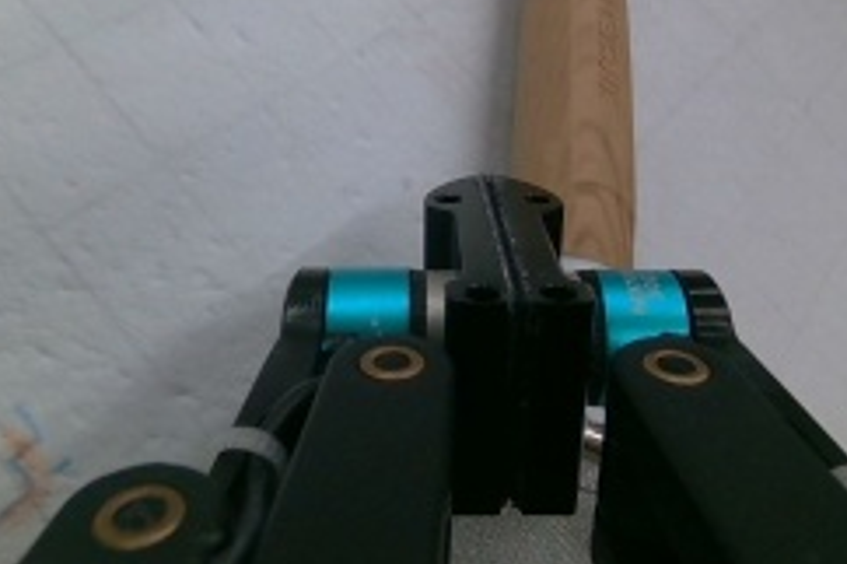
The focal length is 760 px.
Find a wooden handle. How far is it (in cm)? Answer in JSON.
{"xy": [575, 96], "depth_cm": 12.4}
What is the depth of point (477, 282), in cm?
8.0
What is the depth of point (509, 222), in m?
0.091
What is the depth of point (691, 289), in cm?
8.3
